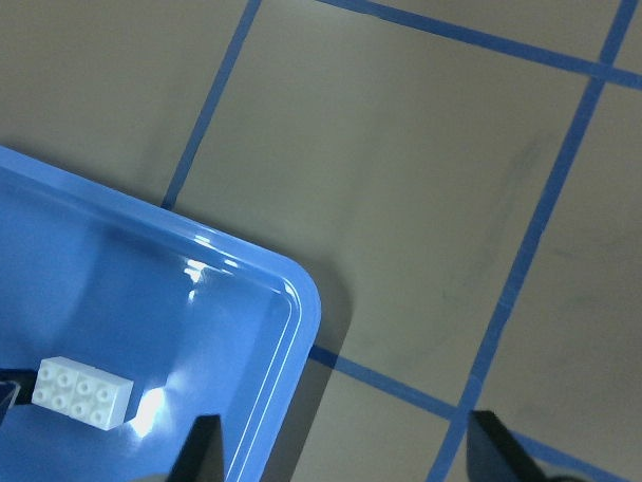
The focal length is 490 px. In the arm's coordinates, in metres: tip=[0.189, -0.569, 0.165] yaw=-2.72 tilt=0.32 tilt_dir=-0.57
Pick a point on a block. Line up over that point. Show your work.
Block: pixel (91, 395)
Going straight down, the gripper lands at: (374, 382)
Error right in the image ≈ -0.194 m
Error up in the image ≈ -0.006 m
Image right, in the arm's axes = (cos(yaw), sin(yaw)) = (cos(-2.72), sin(-2.72)) = (-0.912, -0.409)
Image up, in the arm's axes = (-sin(yaw), cos(yaw)) = (0.409, -0.912)
Move = error right * image right + error up * image up = -0.194 * (-0.912, -0.409) + (-0.006) * (0.409, -0.912) = (0.174, 0.085) m
Goal = tip + move = (0.189, -0.569) + (0.174, 0.085) = (0.363, -0.484) m
Distance to move = sqrt(0.174^2 + 0.085^2) = 0.194 m
Lined up before the move (within 0.02 m)? 0.194 >= 0.02, so no
